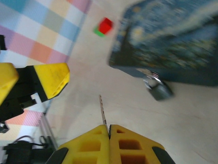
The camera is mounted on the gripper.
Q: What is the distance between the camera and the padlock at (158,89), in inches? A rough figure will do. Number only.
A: 8
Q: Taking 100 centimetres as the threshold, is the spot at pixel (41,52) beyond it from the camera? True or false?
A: False
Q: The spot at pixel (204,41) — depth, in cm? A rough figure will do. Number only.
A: 14
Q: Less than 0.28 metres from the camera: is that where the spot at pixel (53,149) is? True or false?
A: False
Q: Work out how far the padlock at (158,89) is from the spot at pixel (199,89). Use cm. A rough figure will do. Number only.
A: 6
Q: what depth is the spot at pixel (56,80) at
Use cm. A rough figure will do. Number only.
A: 20
